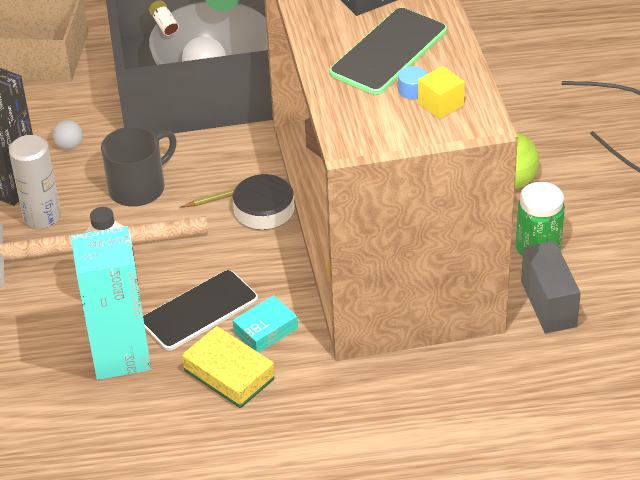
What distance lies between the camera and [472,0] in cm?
272.6

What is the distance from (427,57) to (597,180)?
431 millimetres

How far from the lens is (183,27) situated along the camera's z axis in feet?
8.61

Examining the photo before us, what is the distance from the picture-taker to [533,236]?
2.26 m

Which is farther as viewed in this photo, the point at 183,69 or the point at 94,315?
the point at 183,69

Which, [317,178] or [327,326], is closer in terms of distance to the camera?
[327,326]

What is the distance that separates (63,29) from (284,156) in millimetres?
486

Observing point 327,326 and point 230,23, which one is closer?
point 327,326

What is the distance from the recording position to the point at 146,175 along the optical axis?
2.37m

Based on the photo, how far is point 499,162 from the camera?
6.549ft

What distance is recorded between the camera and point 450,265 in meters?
2.10

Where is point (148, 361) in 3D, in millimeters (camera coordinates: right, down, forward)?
(-219, 155, 2169)

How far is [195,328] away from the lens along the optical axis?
2221mm

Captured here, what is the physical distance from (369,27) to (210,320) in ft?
1.43

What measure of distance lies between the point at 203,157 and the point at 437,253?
52.2cm

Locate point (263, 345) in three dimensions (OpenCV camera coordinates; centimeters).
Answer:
(-7.3, 13.6, 219.4)

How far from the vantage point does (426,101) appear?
6.609 feet
